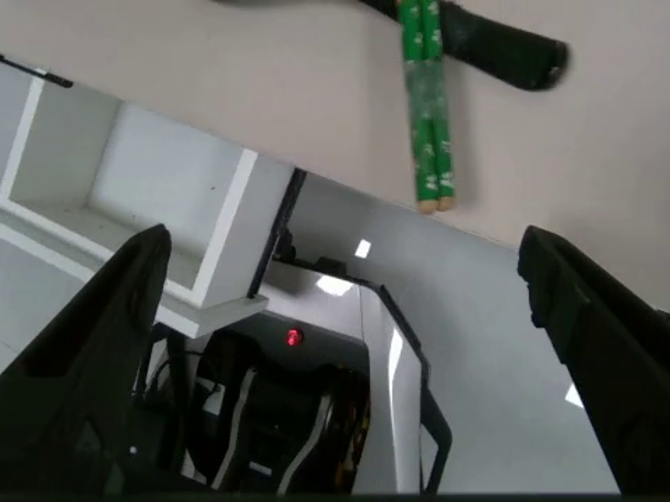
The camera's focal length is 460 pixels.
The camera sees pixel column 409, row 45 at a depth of 16.3 cm.
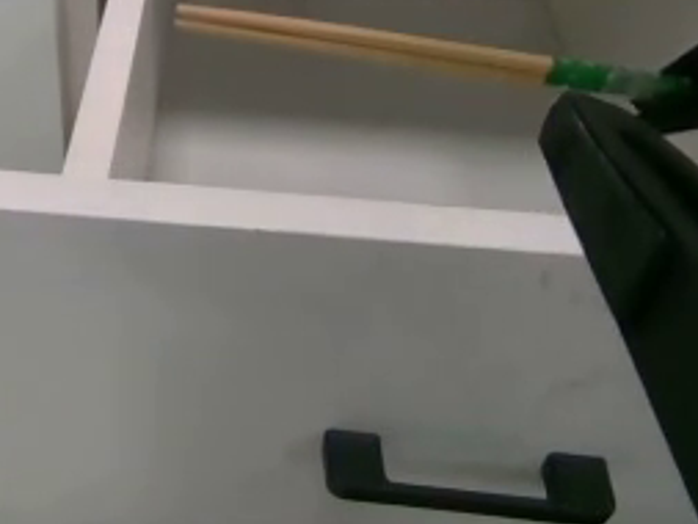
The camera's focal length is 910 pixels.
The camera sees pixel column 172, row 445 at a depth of 34.5 cm.
